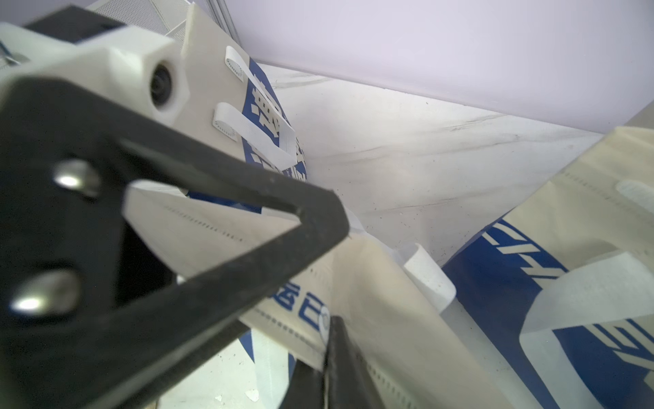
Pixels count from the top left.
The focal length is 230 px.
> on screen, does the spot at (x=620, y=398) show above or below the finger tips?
below
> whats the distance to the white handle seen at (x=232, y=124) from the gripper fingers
19.5 cm
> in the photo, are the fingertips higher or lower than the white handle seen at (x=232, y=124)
lower
